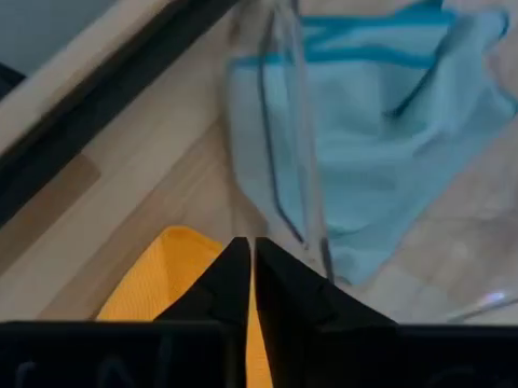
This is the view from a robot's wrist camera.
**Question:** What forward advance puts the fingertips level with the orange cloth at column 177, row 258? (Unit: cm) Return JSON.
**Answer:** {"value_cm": 6.4}

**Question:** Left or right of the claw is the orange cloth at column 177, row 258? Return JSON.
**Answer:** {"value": "left"}

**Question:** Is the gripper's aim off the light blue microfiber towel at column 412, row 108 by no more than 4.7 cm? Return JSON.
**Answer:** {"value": false}

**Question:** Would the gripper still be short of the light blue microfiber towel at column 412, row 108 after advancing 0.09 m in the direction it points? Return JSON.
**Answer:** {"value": true}

